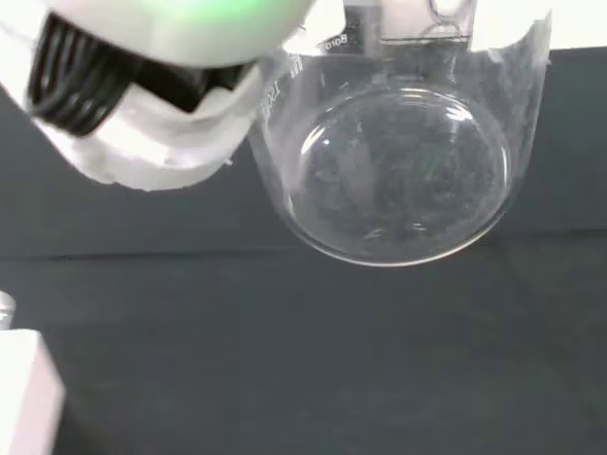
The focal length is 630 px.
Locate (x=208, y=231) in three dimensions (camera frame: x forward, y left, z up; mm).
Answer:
(466, 70, -3)

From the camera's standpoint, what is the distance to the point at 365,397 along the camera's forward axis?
349 millimetres

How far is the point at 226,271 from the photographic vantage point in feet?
1.415

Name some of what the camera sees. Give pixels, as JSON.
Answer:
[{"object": "beaker", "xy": [403, 178]}]

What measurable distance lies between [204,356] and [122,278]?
0.093 metres

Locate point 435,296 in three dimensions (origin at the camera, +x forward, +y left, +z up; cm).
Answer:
(41.4, -8.7, -4.6)

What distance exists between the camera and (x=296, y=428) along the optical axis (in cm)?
33.3

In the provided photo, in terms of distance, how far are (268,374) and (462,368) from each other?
11.3 centimetres

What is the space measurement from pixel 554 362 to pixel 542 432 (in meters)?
0.053

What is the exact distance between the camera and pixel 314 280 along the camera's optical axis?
0.425 metres

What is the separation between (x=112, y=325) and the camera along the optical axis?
0.390 metres

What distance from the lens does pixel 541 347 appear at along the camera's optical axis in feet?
1.248

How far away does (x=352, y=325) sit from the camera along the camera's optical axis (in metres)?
0.392

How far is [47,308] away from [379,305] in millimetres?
211

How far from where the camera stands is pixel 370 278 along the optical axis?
1.398ft
